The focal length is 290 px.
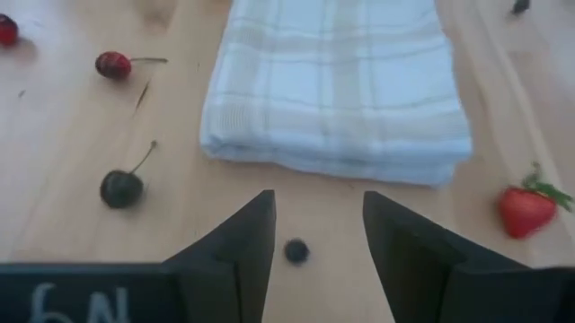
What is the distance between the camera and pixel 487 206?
20.9 cm

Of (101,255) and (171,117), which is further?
(171,117)

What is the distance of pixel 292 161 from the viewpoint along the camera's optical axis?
7.77 inches

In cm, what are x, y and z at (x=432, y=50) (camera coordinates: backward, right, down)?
(-19.5, 9.7, -7.4)

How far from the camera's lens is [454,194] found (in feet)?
0.693

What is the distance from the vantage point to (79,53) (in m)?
0.242

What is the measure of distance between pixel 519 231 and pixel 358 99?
14.0 centimetres

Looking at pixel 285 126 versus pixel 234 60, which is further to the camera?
pixel 234 60

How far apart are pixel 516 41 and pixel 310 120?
0.851 feet

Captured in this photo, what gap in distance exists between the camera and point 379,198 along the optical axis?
0.097 m

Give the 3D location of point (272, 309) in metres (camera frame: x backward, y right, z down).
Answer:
(-0.169, -0.008, 0.086)

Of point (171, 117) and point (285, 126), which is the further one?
point (171, 117)

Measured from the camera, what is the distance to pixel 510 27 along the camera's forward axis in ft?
0.990

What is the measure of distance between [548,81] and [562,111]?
35 mm

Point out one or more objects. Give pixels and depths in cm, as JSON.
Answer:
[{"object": "dark cherry", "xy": [121, 189], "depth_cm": 17.5}, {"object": "red cherry", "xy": [112, 63], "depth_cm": 21.9}, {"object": "tiny dark berry", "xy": [296, 251], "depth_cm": 18.1}, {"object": "checked cloth", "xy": [337, 85], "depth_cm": 19.9}]

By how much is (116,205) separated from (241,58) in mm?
126

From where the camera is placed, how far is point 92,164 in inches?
7.86

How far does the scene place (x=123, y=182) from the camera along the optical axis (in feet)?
0.576
